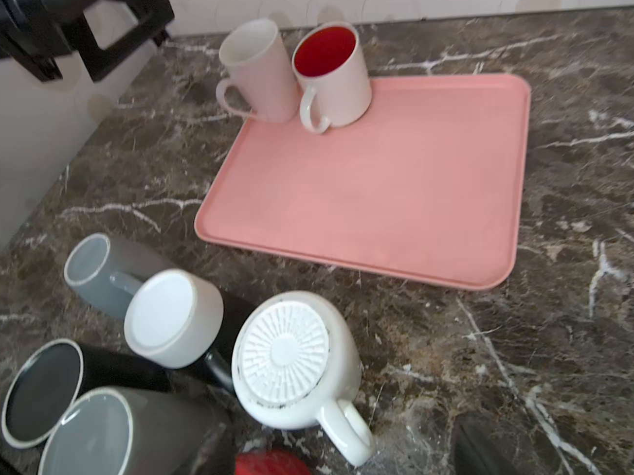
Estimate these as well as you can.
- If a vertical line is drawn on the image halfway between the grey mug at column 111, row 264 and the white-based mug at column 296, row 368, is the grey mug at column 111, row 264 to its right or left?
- left
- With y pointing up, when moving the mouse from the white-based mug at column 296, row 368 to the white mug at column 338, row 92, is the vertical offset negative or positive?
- positive
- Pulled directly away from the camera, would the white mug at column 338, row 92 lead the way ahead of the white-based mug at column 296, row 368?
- yes
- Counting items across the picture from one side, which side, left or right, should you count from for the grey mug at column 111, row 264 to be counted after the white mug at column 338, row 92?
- right
